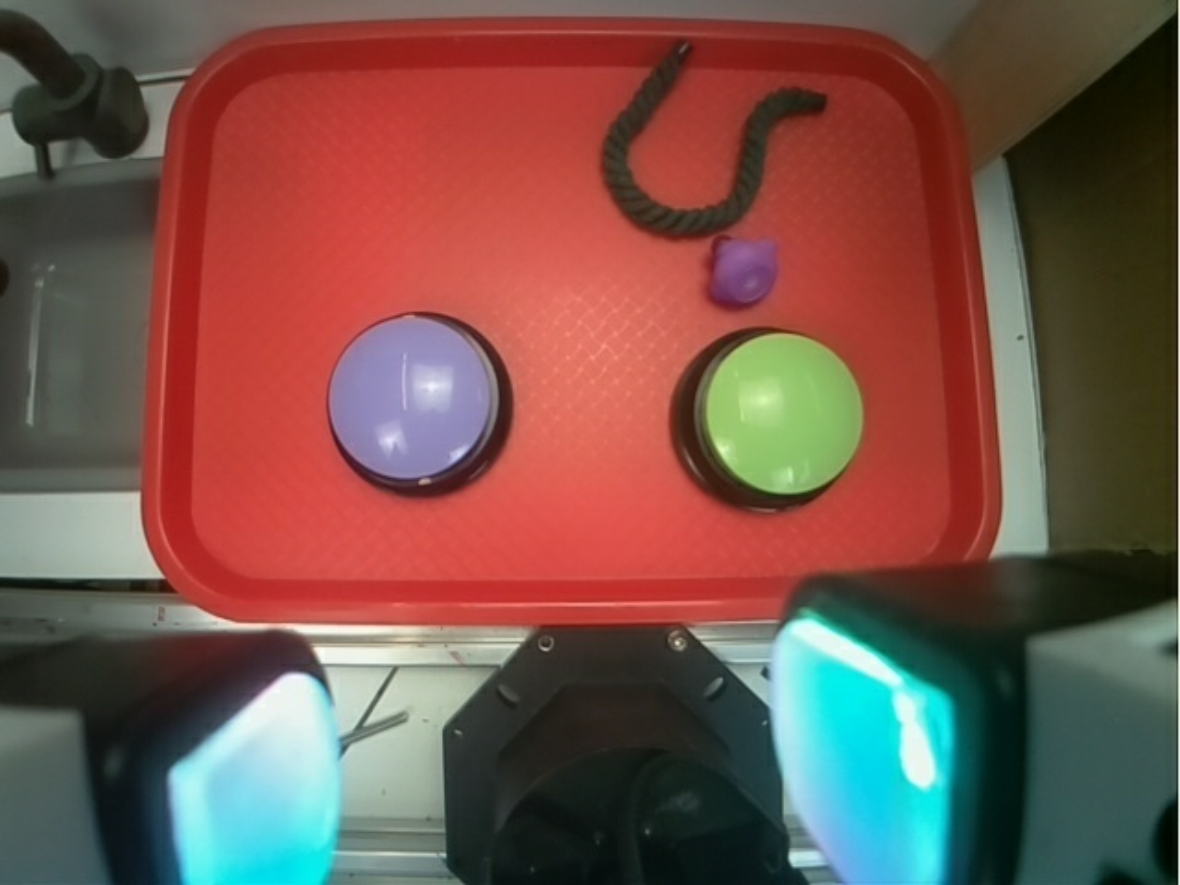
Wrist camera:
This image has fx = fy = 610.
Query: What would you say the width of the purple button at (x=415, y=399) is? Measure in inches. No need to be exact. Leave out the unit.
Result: 3
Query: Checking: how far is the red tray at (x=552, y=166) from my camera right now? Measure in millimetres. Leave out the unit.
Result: 307
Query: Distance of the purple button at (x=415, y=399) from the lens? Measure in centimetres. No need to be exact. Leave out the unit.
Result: 27
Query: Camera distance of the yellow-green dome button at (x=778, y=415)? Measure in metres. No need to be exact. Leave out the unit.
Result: 0.26
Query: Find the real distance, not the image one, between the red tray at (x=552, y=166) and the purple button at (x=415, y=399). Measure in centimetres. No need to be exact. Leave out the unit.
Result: 14
